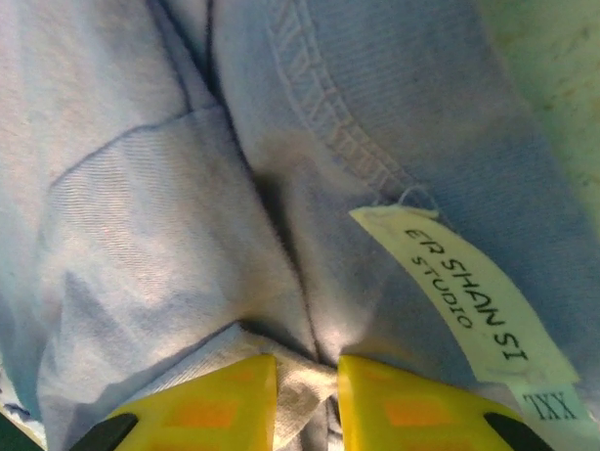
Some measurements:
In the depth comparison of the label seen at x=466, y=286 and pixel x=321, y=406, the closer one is the label seen at x=466, y=286.
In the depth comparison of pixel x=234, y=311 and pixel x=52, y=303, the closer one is pixel x=234, y=311.
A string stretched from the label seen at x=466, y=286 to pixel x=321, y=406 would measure 6 centimetres.
